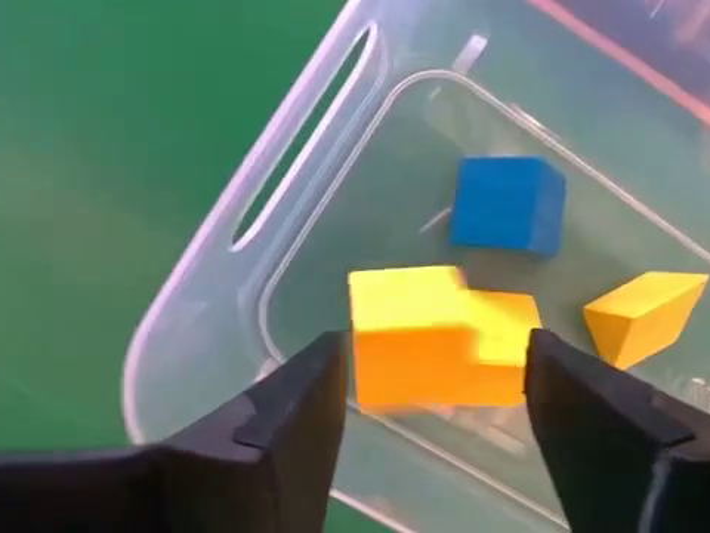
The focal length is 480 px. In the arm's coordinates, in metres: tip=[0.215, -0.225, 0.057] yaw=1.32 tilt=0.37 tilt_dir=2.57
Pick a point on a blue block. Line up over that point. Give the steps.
Blue block: pixel (506, 203)
Where the gripper would land: (425, 339)
Offset right in the image ≈ 0.032 m
Offset up in the image ≈ 0.040 m
Image right, in the arm's axes = (cos(yaw), sin(yaw)) = (cos(1.32), sin(1.32)) = (0.248, 0.969)
Image up, in the arm's axes = (-sin(yaw), cos(yaw)) = (-0.969, 0.248)
Move = offset right · image right + offset up · image up = 0.032 · (0.248, 0.969) + 0.040 · (-0.969, 0.248) = (-0.031, 0.041) m
New position = tip + move = (0.215, -0.225) + (-0.031, 0.041) = (0.184, -0.184) m
Distance to move = √((-0.031)² + 0.041²) = 0.051 m
Lined up to begin with (within 0.02 m)? 0.051 ≥ 0.02, so no
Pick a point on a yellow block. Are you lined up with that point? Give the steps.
Yellow block: pixel (420, 348)
Where the gripper would land: (425, 339)
Offset right in the image ≈ -0.001 m
Offset up in the image ≈ -0.002 m
Image right, in the arm's axes = (cos(yaw), sin(yaw)) = (cos(1.32), sin(1.32)) = (0.248, 0.969)
Image up, in the arm's axes = (-sin(yaw), cos(yaw)) = (-0.969, 0.248)
Move = offset right · image right + offset up · image up = -0.001 · (0.248, 0.969) + (-0.002) · (-0.969, 0.248) = (0.002, -0.001) m
New position = tip + move = (0.215, -0.225) + (0.002, -0.001) = (0.217, -0.226) m
Distance to move = √(0.002² + (-0.001)²) = 0.002 m
Lined up (within 0.02 m)? 0.002 < 0.02, so yes
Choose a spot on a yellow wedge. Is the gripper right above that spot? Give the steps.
Yellow wedge: pixel (645, 314)
Where the gripper would land: (425, 339)
Offset right in the image ≈ 0.081 m
Offset up in the image ≈ 0.003 m
Image right, in the arm's axes = (cos(yaw), sin(yaw)) = (cos(1.32), sin(1.32)) = (0.248, 0.969)
Image up, in the arm's axes = (-sin(yaw), cos(yaw)) = (-0.969, 0.248)
Move = offset right · image right + offset up · image up = 0.081 · (0.248, 0.969) + 0.003 · (-0.969, 0.248) = (0.017, 0.079) m
New position = tip + move = (0.215, -0.225) + (0.017, 0.079) = (0.232, -0.146) m
Distance to move = √(0.017² + 0.079²) = 0.081 m
Lined up (within 0.02 m)? 0.081 ≥ 0.02, so no
